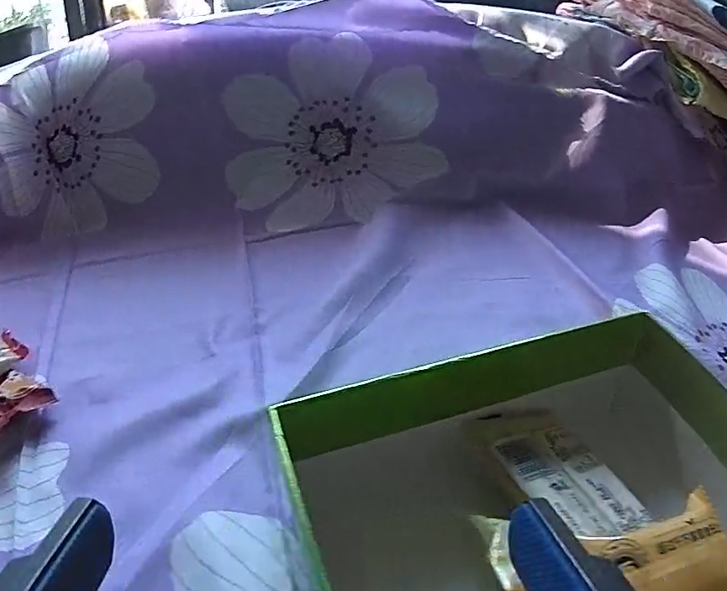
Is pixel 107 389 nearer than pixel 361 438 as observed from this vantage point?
No

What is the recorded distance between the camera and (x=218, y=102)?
0.51m

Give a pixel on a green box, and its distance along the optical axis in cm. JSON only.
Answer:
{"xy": [447, 366], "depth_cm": 21.5}

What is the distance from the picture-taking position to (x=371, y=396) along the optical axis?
0.21 m

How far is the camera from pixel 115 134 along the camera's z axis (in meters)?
0.50

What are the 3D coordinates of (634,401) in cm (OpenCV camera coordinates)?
(15.4, 5.5, 25.9)

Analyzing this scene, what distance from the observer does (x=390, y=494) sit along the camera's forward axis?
0.23m

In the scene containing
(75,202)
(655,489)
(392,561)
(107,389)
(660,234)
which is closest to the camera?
(392,561)

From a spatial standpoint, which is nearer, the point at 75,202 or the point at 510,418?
the point at 510,418

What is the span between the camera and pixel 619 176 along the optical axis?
0.50 metres

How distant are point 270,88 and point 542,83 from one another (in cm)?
29.2

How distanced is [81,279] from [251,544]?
12.14 inches

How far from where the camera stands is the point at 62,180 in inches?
19.65

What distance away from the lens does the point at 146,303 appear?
375 mm

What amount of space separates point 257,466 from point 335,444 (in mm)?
61

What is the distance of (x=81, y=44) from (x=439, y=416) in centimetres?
55.0

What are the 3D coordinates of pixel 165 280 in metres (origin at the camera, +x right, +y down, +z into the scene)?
(-0.161, -0.015, 0.402)

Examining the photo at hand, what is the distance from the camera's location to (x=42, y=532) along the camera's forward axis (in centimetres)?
21.0
